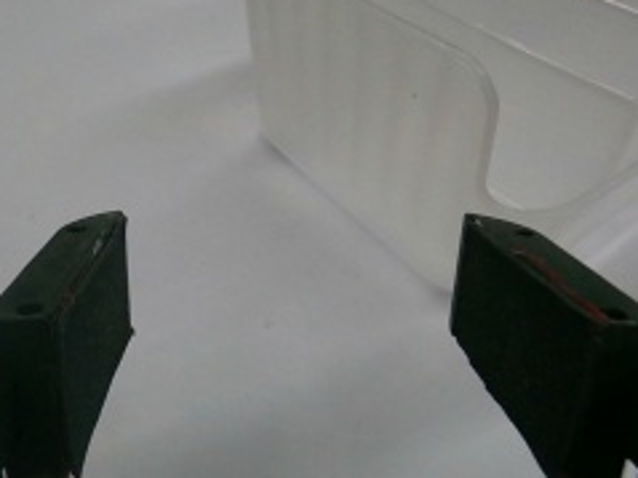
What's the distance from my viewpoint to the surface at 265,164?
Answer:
24.7 cm
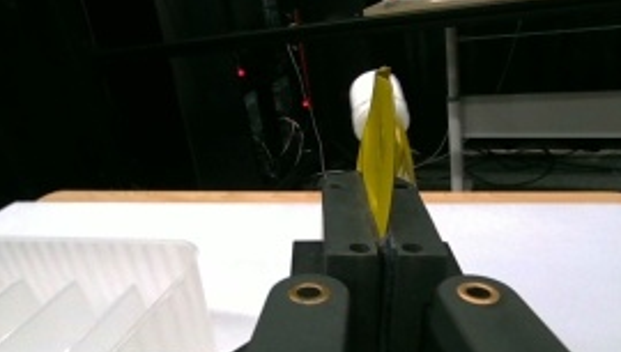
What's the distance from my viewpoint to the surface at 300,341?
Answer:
6.2 cm
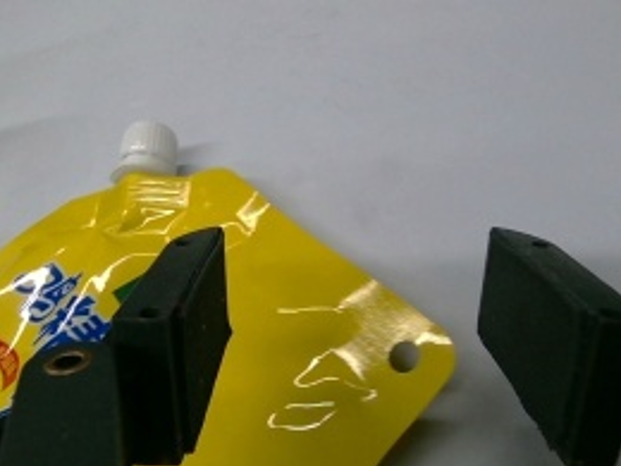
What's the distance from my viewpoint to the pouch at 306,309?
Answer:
14.0 cm
